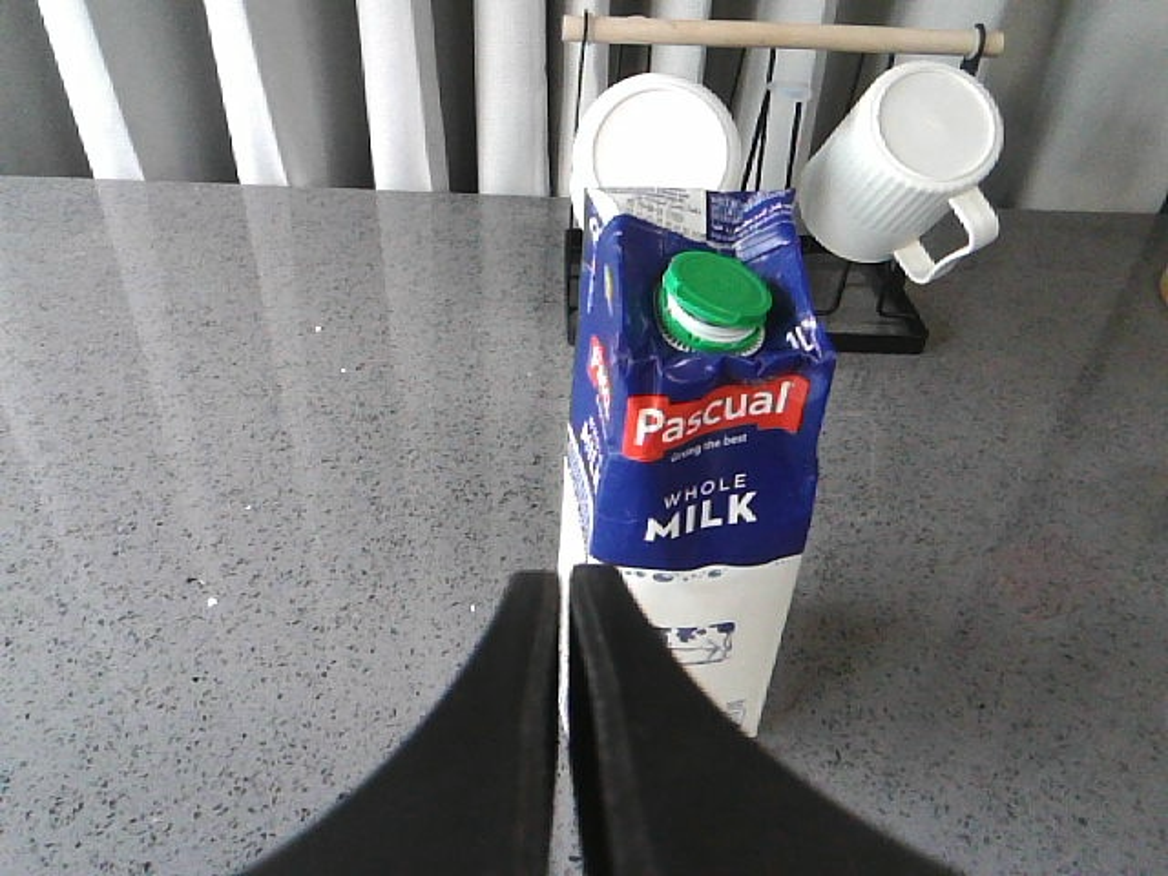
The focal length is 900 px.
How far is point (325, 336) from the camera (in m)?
0.56
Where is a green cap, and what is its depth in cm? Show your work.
Position in the image: (712, 300)
Endpoints: (659, 293), (767, 311)
Apparent span = √((767 - 659)² + (311 - 293)²) = 109 px
Real span ≈ 2.9 cm
Distance = focal length × real span / apparent span = 900 × 2.9 / 109 = 23.9 cm
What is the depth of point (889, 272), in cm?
59.0
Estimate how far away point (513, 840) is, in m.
0.06
